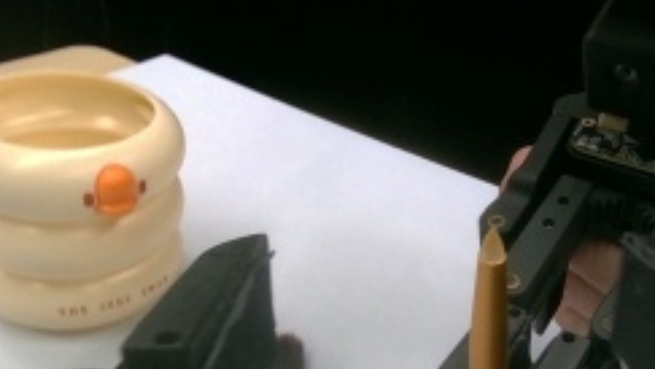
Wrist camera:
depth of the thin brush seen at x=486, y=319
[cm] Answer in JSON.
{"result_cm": 10.0}

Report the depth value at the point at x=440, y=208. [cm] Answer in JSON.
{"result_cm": 44.1}

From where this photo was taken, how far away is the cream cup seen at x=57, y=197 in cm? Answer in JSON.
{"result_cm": 24.6}

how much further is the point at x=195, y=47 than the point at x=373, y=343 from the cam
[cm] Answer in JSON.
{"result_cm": 95.8}

